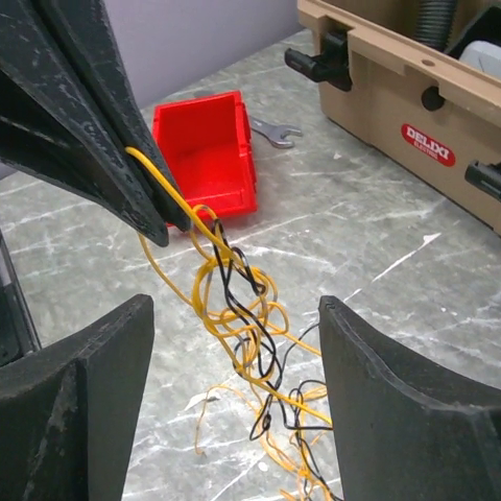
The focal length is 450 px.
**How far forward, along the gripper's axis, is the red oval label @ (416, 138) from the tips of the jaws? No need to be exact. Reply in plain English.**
To be level with the red oval label @ (416, 138), the gripper must still advance 34 centimeters.

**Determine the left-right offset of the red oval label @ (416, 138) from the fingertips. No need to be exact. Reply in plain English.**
The left/right displacement of the red oval label @ (416, 138) relative to the tool tip is 19 centimeters to the right.

